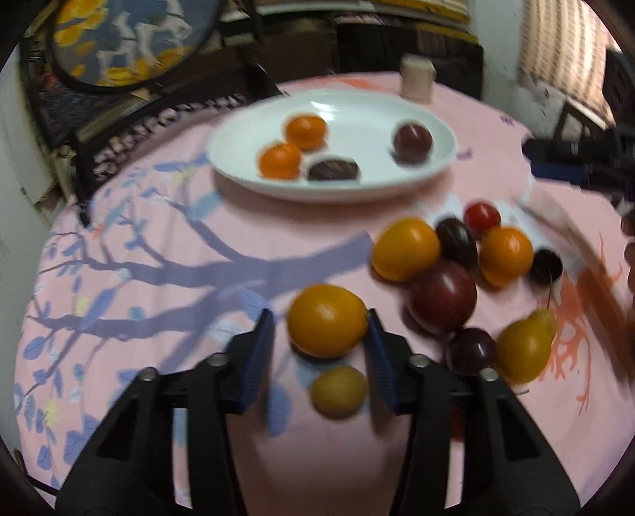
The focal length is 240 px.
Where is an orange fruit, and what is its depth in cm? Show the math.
Position in the image: (326, 320)
Edges: (286, 321), (366, 321)
Span in the image = 366 − 286 = 80 px
Physical span ≈ 3.6 cm
Depth = focal length × physical span ÷ span in the image = 240 × 3.6 ÷ 80 = 10.8 cm
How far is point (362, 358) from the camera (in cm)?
11.6
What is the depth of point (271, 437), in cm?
9.0
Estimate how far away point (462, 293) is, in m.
0.10
